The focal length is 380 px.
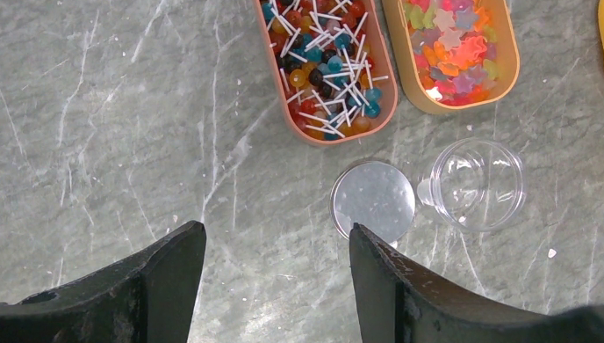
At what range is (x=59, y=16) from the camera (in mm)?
351

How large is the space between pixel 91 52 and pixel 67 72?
30mm

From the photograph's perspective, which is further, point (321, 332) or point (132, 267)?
point (321, 332)

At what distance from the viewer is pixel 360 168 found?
37.1cm

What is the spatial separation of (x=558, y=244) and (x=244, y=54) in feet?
1.25

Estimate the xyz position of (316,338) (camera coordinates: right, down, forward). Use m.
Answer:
(0.014, 0.165, 0.370)

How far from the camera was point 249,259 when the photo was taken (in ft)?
1.20

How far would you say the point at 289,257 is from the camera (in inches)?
14.53

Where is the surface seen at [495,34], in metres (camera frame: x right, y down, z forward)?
(0.186, -0.131, 0.372)

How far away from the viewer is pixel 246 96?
14.54 inches

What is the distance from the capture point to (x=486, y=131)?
0.40 m

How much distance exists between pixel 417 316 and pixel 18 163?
0.40 m

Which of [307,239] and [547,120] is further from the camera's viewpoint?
[547,120]

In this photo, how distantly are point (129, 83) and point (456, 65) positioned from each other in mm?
311

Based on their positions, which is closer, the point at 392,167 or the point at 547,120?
the point at 392,167

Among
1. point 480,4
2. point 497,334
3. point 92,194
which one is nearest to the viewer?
point 497,334

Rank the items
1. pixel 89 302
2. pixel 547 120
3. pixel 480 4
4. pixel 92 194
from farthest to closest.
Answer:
pixel 547 120, pixel 480 4, pixel 92 194, pixel 89 302

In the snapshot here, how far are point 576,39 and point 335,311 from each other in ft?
1.26

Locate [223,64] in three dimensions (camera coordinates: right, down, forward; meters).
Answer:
(-0.076, -0.103, 0.368)

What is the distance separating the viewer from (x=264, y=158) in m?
0.37

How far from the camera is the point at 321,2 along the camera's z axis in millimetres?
354

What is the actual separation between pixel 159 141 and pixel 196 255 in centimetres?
25.2

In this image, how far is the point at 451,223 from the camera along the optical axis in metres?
0.39
